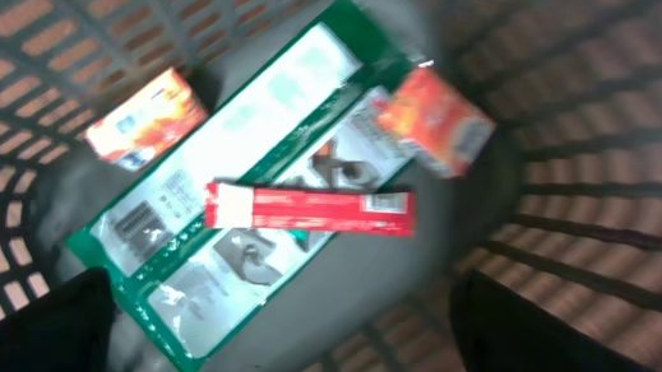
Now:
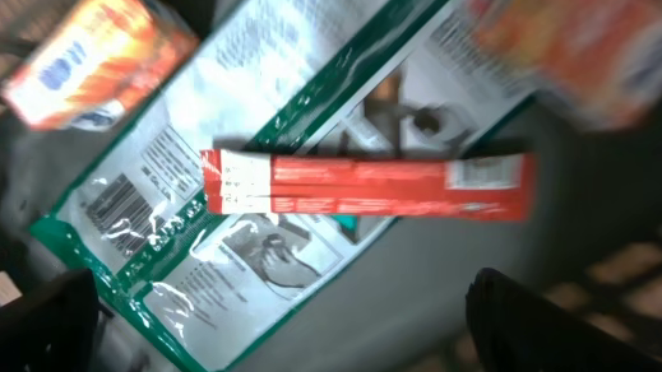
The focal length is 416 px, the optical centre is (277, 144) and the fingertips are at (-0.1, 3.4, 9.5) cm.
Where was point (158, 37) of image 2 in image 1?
[189, 108]
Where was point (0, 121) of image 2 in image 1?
[59, 160]
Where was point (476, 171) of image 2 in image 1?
[380, 201]
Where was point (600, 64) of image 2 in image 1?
[441, 137]
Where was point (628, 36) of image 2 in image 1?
[454, 122]
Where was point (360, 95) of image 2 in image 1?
[310, 153]
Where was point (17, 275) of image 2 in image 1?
[48, 278]
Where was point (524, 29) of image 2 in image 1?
[401, 116]
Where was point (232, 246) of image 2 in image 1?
[221, 253]
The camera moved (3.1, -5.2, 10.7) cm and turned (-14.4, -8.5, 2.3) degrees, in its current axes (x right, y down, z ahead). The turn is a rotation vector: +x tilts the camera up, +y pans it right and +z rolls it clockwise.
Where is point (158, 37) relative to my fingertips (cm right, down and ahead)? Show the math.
Same point in image 1: (189, 108)
Lens distortion: small
Without the rotation = (189, 108) rotated by (14.4, 8.5, -2.3) degrees = (246, 2)
Shift in x = 246 - 158 = 88 px
Pixels from centre = 246 - 277 = -31 px
Depth = (focal length × move right - pixels from centre × move ahead) / shift = (416 × 3.1 - (-31) × 10.7) / 88 = (1289.6 - (-331.7)) / 88 = 1621.3 / 88 = 18.4 cm
Right of the camera = (x - centre x) × depth / focal length = (158 - 277) × 18.4 / 416 = -5.3 cm
Down from the camera = (y - centre y) × depth / focal length = (37 - 144) × 18.4 / 416 = -4.7 cm
Offset = (right, down, depth) - fingertips = (-5.3, -4.7, 18.4) - (-0.1, 3.4, 9.5) = (-5.2, -8.1, 8.9) cm
Would the fingertips close on that exact spot? no
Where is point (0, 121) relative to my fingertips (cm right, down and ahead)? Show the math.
Same point in image 1: (59, 160)
Lens distortion: small
Without the rotation = (59, 160) rotated by (14.4, 8.5, -2.3) degrees = (128, 64)
Shift in x = 128 - 0 = 128 px
Pixels from centre = 128 - 277 = -149 px
Depth = (focal length × move right - pixels from centre × move ahead) / shift = (416 × 3.1 - (-149) × 10.7) / 128 = (1289.6 - (-1594.3)) / 128 = 2883.9 / 128 = 22.5 cm
Right of the camera ≈ -15.2 cm
Down from the camera ≈ -1.2 cm
Offset = (right, down, depth) - fingertips = (-15.2, -1.2, 22.5) - (-0.1, 3.4, 9.5) = (-15.1, -4.6, 13.0) cm
Would the fingertips close on that exact spot? no
